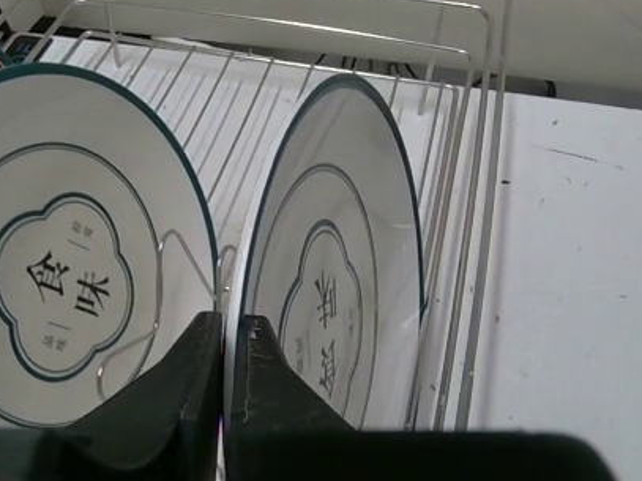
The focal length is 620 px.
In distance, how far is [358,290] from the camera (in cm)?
23.5

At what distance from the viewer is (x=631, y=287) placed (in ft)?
1.208

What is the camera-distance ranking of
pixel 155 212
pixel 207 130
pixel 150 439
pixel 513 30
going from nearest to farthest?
pixel 150 439 → pixel 155 212 → pixel 207 130 → pixel 513 30

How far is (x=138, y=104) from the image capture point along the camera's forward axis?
27.0 cm

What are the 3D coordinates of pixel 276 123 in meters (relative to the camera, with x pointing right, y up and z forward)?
(-0.032, 0.082, 0.437)

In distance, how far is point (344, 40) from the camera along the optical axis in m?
0.461

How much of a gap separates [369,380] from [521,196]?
0.691 feet

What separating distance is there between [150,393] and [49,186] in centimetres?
17.2

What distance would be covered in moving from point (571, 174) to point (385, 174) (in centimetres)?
22.0

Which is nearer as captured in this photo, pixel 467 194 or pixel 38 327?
pixel 38 327

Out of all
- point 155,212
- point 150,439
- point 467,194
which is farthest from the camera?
point 467,194

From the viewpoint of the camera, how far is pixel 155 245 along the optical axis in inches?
11.52

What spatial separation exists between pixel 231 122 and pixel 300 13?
0.457ft

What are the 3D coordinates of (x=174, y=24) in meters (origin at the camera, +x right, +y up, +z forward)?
(-0.124, 0.182, 0.515)

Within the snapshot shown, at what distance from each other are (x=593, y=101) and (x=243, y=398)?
528mm

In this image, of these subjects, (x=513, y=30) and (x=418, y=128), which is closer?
(x=418, y=128)

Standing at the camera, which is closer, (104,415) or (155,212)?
(104,415)

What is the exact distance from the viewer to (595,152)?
0.433m

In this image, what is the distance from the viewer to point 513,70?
1.749ft

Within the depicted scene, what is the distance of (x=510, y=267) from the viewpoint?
1.228 ft

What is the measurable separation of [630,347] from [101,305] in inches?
10.80

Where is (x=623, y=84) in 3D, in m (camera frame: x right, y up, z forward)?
(0.241, 0.125, 0.526)

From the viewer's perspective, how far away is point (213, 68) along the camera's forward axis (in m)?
0.472
